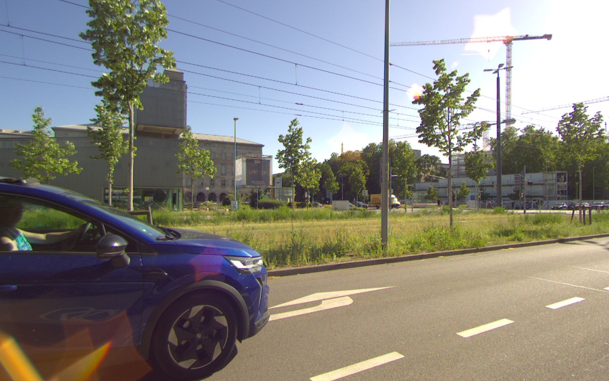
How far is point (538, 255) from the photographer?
28.7 feet

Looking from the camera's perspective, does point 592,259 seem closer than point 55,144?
Yes

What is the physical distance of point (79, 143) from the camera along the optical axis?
31.4 meters

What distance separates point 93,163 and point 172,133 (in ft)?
30.0

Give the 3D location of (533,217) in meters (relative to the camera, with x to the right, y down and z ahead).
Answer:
(11.88, 1.35, 18.27)

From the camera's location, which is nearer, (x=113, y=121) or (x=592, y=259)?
(x=592, y=259)

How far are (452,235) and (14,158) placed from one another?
96.2 feet

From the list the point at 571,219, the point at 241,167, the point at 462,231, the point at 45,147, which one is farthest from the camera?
the point at 241,167

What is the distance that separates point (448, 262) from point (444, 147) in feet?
18.3

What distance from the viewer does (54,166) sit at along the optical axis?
24.7 meters

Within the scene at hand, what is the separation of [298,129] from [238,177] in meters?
38.0

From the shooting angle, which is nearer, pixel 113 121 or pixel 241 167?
pixel 113 121

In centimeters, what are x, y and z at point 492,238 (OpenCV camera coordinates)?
(572, 141, 1067)

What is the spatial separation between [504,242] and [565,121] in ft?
37.1

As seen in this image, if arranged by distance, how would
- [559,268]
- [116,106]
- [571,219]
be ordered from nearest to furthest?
1. [116,106]
2. [559,268]
3. [571,219]

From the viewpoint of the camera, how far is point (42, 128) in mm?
25704

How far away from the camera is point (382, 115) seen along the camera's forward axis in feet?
28.7

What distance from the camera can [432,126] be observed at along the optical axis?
12.6m

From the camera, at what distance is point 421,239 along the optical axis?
10.1 m

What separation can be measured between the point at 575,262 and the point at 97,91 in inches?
417

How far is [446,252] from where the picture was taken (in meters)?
8.78

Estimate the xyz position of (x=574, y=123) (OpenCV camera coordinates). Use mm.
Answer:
(13857, -3298, 18160)

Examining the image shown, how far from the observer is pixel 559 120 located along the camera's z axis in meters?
17.8
